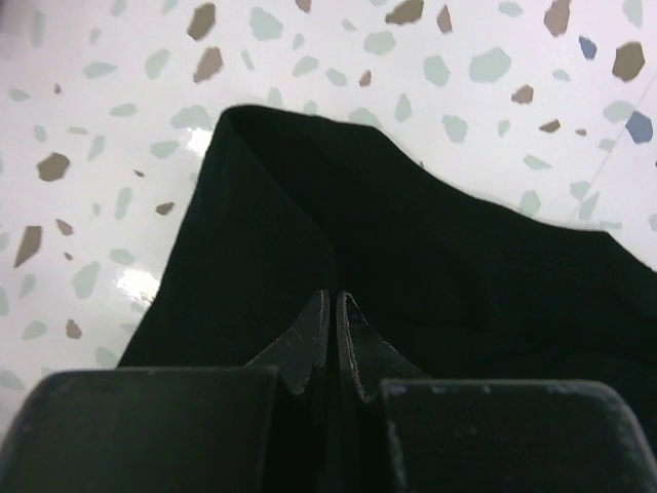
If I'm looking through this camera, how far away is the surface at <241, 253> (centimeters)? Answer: Roughly 20.7 cm from the viewpoint.
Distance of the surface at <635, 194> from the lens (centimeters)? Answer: The camera is 19.6 cm from the surface at <635, 194>.
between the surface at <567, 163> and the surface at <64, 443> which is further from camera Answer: The surface at <567, 163> is farther.
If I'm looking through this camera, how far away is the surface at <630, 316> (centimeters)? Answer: About 19.0 cm.
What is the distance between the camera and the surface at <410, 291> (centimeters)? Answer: The depth is 20.2 cm.
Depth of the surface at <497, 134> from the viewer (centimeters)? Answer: Somewhere near 20.0 cm.
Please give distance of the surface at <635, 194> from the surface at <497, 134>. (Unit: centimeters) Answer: Just about 7.4 cm.
